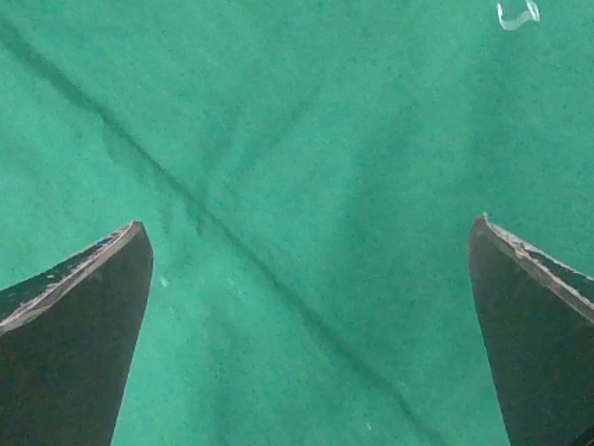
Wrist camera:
- Would the gripper still be short of the cloth at x=77, y=35 after advancing 0.2 m in the direction it points?
- No
- lateral offset of the cloth at x=77, y=35 from the gripper fingers, in meters?
- 0.099 m left
